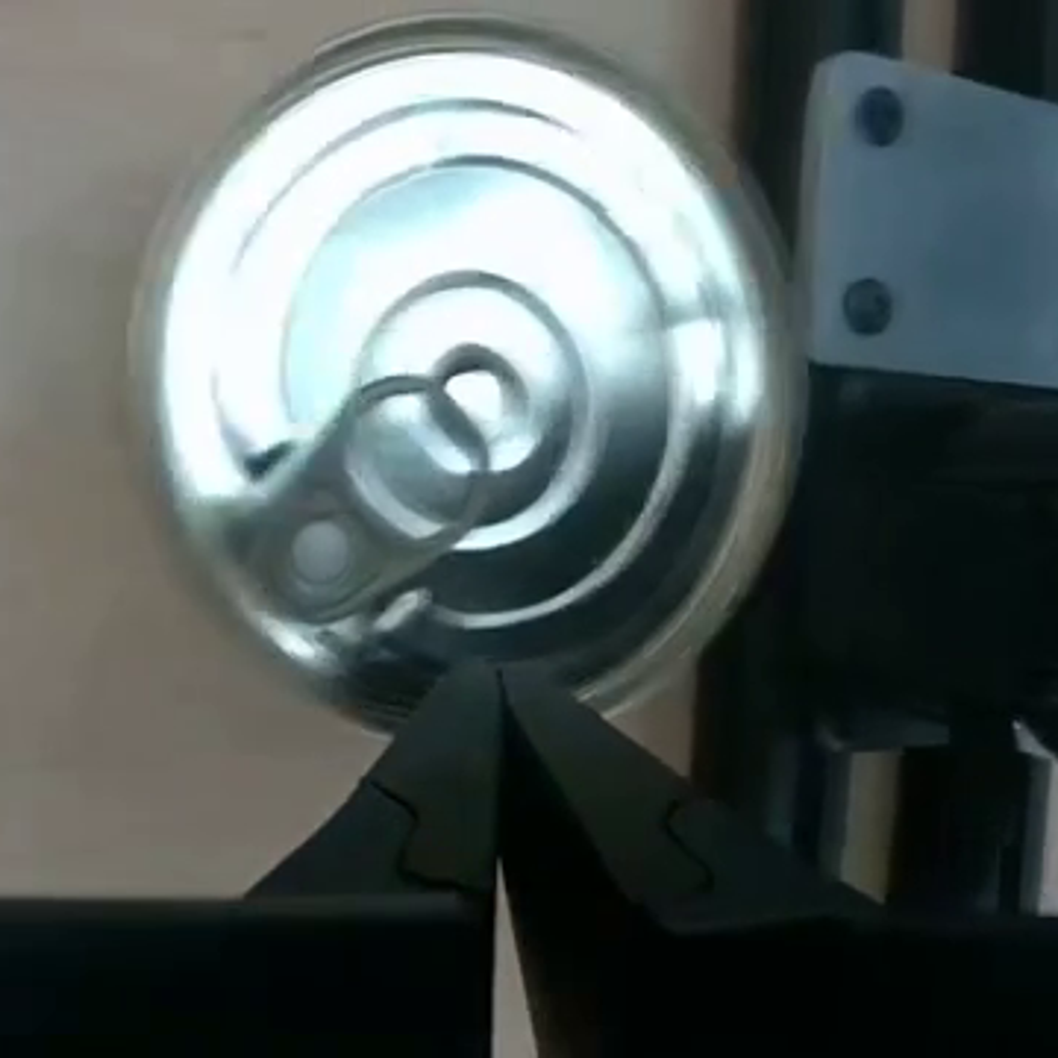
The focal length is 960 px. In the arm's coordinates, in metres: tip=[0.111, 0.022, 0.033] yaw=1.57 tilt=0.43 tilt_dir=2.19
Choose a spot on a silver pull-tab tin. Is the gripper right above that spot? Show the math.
Silver pull-tab tin: pixel (462, 456)
Where the gripper would land: (370, 616)
Error right in the image ≈ 0.001 m
Error up in the image ≈ 0.027 m
Image right, in the arm's axes = (cos(yaw), sin(yaw)) = (cos(1.57), sin(1.57)) = (0.001, 1.000)
Image up, in the arm's axes = (-sin(yaw), cos(yaw)) = (-1.000, 0.001)
Move = error right * image right + error up * image up = 0.001 * (0.001, 1.000) + 0.027 * (-1.000, 0.001) = (-0.027, 0.001) m
Goal = tip + move = (0.111, 0.022) + (-0.027, 0.001) = (0.084, 0.023) m
Length of the move = sqrt((-0.027)^2 + 0.001^2) = 0.027 m
Lined up (within 0.02 m)? 0.027 >= 0.02, so no
